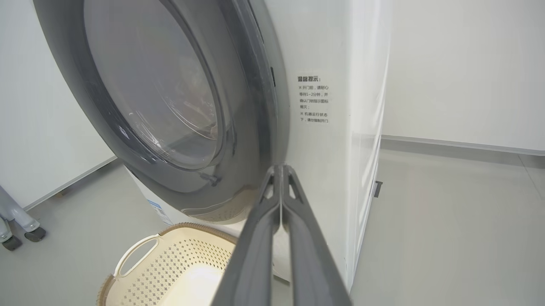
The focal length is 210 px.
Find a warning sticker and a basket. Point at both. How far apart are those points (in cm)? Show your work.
Warning sticker: pixel (315, 99), depth ≈ 20.7 cm
Basket: pixel (173, 277), depth ≈ 50.2 cm
Gap in the image plane ≈ 43.3 cm
Depth gap = 50.2 − 20.7 = 29.5 cm
Total distance = √(gap in the image plane² + depth gap²) = √(43.3² + 29.5²) = 52.4 cm
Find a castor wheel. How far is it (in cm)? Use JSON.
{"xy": [35, 236], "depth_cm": 80.5}
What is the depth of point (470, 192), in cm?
55.9
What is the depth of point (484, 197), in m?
0.535
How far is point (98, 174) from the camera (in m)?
1.265
